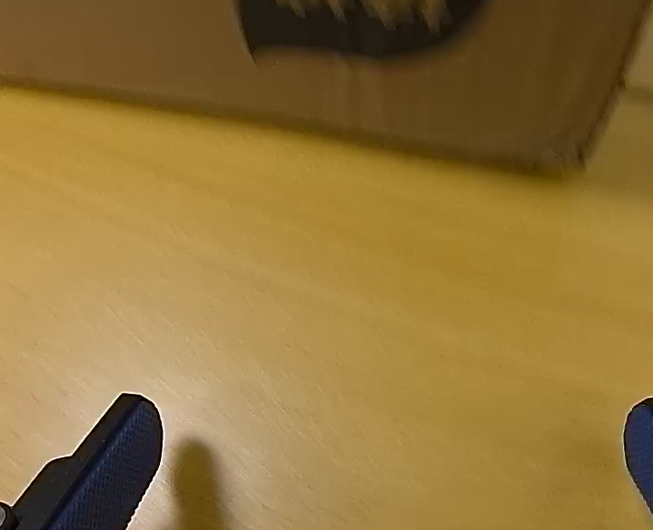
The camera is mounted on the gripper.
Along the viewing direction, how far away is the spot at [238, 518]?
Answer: Seen from the camera, the spot at [238, 518] lies at a depth of 119 millimetres.
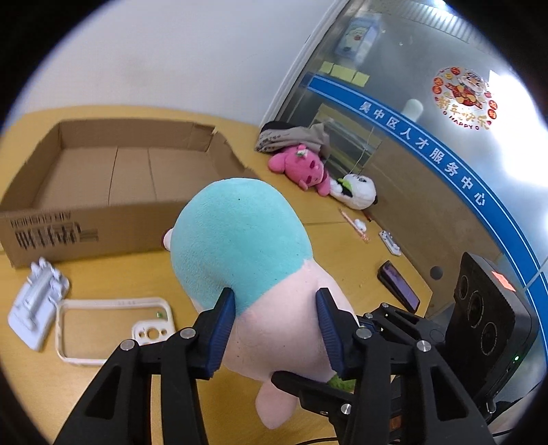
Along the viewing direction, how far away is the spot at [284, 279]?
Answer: Seen from the camera, the spot at [284, 279] lies at a depth of 115 millimetres.
